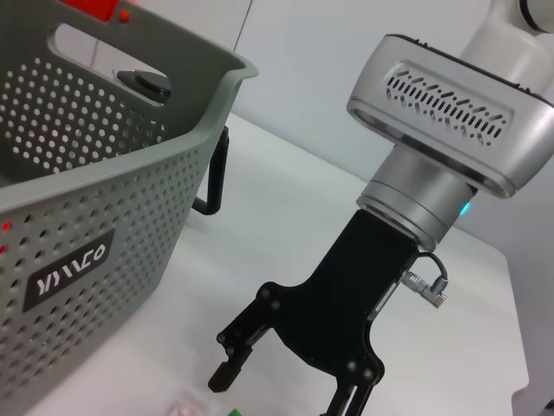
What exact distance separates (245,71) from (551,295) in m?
0.745

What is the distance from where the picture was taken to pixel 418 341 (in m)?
0.518

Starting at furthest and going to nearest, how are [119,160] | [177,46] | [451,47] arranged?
[451,47], [177,46], [119,160]

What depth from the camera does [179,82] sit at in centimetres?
39.6

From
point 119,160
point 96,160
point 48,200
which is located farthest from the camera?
point 96,160

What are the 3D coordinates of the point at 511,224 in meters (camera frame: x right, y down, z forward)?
(0.387, 0.020, 0.860)

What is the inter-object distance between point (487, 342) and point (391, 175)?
356mm

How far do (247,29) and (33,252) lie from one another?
2.639ft

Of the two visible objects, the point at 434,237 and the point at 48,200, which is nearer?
the point at 48,200

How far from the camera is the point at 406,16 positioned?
84.0 cm

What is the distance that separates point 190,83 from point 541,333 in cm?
76.8

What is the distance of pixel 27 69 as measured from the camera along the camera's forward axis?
0.430 metres

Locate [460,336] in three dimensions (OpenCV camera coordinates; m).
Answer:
(0.201, 0.133, 0.563)

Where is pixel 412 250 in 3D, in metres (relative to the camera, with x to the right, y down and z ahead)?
(0.078, 0.021, 0.293)

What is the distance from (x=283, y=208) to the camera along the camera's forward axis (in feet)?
2.206

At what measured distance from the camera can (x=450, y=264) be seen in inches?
28.80

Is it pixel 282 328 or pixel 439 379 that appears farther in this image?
pixel 439 379

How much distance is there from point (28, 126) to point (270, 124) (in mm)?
567

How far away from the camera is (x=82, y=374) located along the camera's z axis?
32.4 cm

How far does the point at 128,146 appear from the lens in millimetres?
424

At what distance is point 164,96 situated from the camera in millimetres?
481

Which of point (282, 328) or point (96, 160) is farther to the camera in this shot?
point (96, 160)

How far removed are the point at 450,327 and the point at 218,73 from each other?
374 mm
